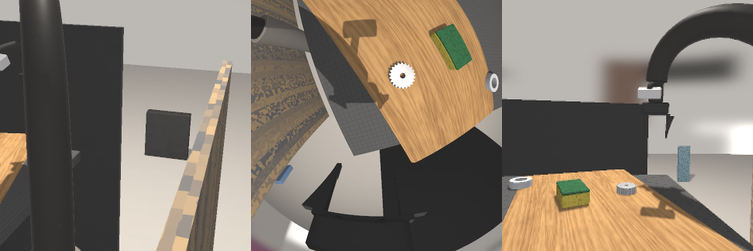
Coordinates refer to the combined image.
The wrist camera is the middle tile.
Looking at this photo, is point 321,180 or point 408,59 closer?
point 408,59

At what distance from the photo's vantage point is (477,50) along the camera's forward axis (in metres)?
0.185

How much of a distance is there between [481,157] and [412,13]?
74.2 cm

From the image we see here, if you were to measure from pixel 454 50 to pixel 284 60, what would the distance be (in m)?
0.792

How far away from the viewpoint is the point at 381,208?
5.266 ft

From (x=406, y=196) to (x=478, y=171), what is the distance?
24.00 inches

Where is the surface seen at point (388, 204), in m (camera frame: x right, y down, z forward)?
(0.060, 0.370, 0.467)

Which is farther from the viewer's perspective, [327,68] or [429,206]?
[429,206]

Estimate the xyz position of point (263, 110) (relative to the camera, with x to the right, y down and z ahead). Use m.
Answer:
(-0.460, -0.059, 0.321)

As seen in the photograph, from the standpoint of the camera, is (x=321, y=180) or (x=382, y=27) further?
(x=321, y=180)

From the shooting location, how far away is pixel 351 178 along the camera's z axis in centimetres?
125.8

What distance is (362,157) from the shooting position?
1.122 meters

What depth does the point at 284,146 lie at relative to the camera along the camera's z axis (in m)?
0.405

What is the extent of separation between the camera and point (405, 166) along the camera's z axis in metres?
0.657

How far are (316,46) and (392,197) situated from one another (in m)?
0.639

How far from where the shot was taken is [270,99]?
36.2cm

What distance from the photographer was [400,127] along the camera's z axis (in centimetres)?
27.5
